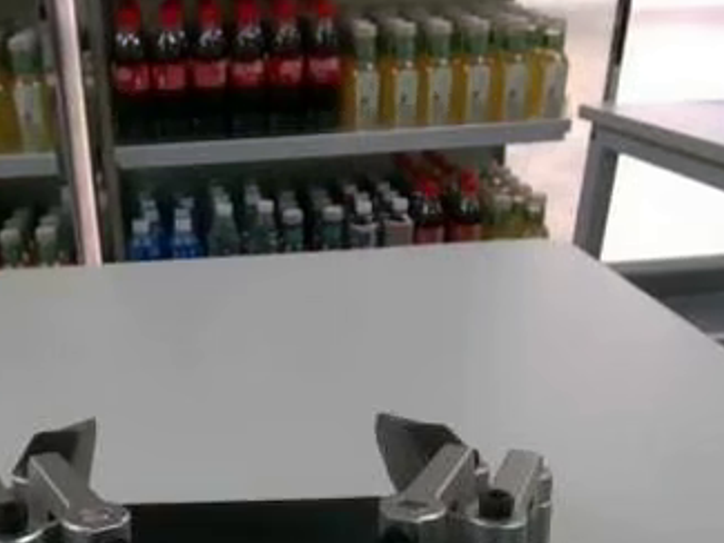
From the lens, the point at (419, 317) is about 0.51 m away.
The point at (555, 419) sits 0.40 m from the camera.
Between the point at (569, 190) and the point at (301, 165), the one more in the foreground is the point at (301, 165).
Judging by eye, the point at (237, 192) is 1.60 m from the camera.
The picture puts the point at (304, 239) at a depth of 1.54 m.
